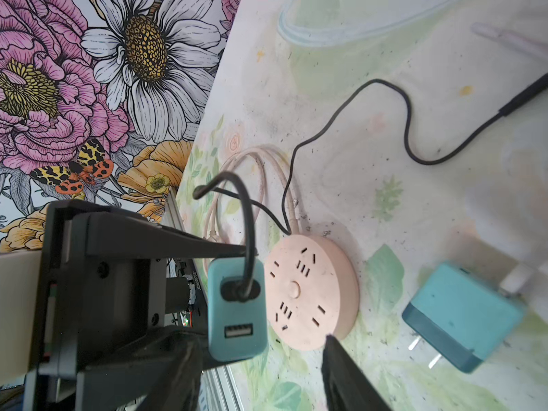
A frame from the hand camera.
Estimate the camera's range to the round pink power strip @ 309,291. [inches] Roughly 8.3 in.
Measure how far the spot at 482,134 and the teal plug @ 235,310 are from each other. [inches] About 7.3 in.
Given the spot at 380,273 and the teal plug @ 235,310, return the one closer to the camera. The teal plug @ 235,310 is nearer.
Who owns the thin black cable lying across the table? The photo does not show who owns the black cable.
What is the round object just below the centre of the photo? A pink power strip.
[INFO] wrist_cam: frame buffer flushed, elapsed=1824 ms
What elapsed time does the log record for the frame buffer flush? The log records an elapsed time of 1824 ms.
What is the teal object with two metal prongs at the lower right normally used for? Charging electronic devices.
